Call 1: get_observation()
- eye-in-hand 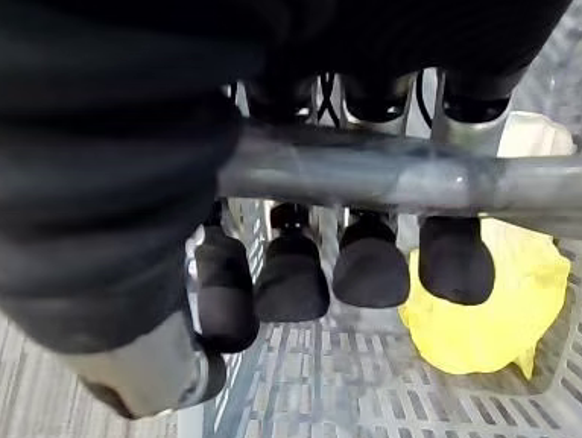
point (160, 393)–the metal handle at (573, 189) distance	93 millimeters.
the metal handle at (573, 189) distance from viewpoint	96 millimeters.
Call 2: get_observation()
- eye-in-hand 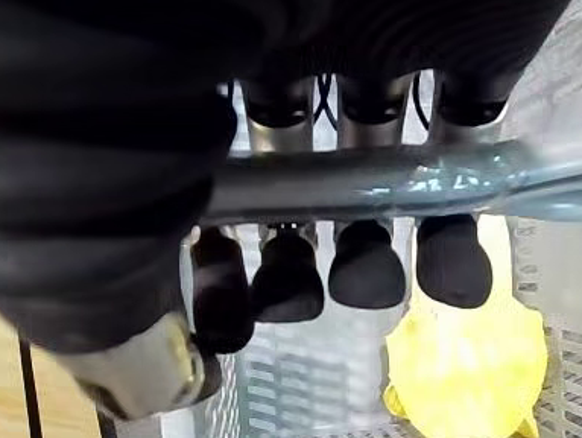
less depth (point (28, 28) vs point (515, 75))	Point (28, 28).
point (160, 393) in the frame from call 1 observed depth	86 millimeters.
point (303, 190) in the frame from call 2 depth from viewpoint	100 millimeters.
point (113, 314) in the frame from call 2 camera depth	65 millimeters.
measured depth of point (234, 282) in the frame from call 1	126 millimeters.
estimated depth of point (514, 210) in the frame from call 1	102 millimeters.
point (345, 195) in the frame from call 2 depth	100 millimeters.
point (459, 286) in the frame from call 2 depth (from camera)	116 millimeters.
